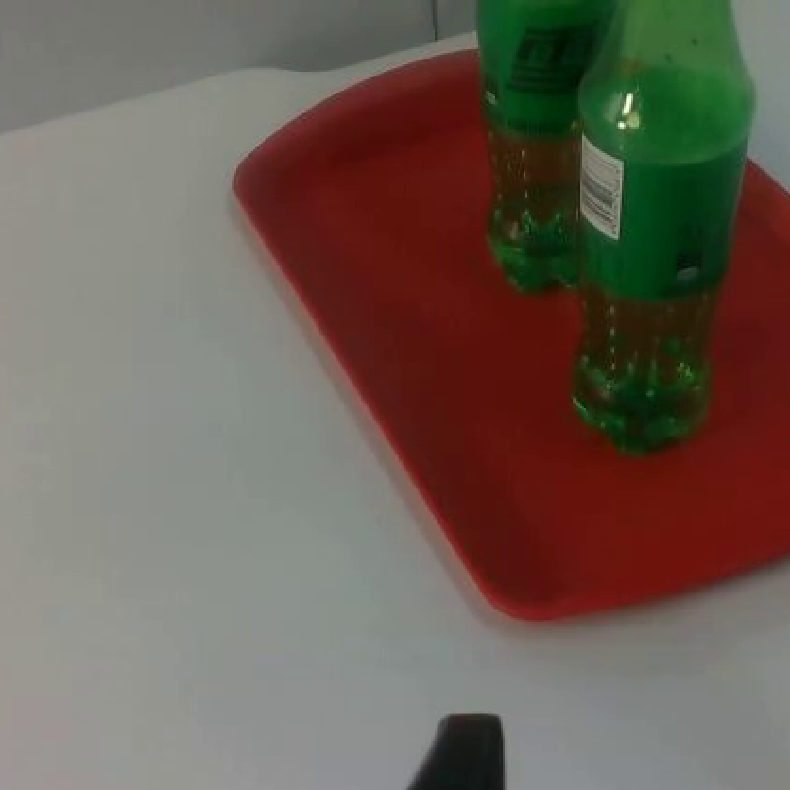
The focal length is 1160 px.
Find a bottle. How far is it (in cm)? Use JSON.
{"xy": [669, 89], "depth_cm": 39.3}
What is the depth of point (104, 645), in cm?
46.0
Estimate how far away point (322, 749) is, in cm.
42.8
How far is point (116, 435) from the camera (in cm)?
53.2
